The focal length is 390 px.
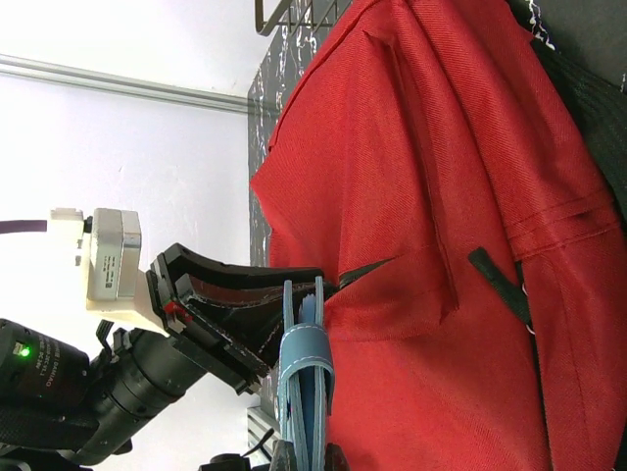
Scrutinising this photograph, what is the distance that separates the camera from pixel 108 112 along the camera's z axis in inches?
29.23

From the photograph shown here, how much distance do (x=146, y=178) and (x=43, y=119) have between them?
0.665 feet

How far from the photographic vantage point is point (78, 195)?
74.2 cm

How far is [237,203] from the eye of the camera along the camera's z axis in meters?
0.86

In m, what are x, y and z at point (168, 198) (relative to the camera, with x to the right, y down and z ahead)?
(-0.311, -0.086, 0.802)

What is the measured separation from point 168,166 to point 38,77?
267 millimetres

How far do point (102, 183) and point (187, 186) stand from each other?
6.37 inches

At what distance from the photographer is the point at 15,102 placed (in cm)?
68.9

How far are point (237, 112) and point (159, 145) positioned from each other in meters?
0.18

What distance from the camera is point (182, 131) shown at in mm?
795

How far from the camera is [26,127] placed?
699 mm

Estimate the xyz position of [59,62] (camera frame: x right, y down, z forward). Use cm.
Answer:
(-48.1, -33.0, 70.6)

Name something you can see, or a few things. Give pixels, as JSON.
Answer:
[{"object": "bag", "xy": [440, 196]}]

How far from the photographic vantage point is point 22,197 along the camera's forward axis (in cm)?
71.0

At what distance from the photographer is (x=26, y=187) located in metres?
0.71
